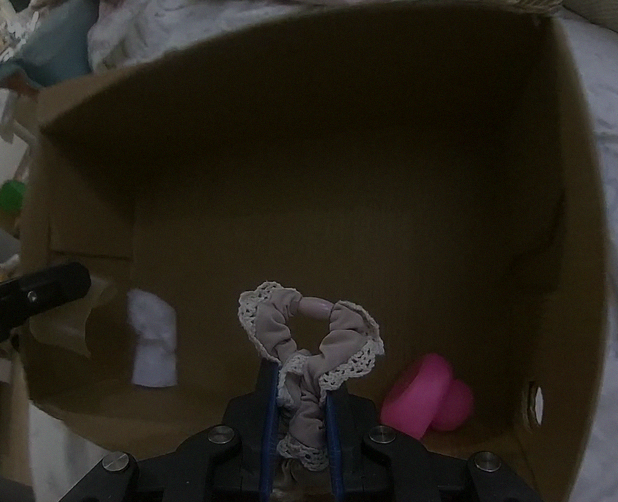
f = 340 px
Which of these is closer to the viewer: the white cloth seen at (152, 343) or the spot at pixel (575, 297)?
spot at pixel (575, 297)

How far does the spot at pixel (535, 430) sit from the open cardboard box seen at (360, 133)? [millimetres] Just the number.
189

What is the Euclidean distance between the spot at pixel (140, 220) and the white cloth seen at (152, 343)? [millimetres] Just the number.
102

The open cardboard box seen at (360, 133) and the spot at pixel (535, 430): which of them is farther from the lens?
open cardboard box seen at (360, 133)

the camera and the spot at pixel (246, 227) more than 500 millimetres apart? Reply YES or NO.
NO

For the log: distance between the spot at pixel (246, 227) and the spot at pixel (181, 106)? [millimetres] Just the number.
89

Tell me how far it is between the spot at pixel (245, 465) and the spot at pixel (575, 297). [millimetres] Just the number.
114

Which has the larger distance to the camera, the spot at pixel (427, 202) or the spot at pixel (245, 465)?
spot at pixel (427, 202)

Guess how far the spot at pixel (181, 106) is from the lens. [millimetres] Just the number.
171

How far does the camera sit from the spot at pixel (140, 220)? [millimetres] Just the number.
253

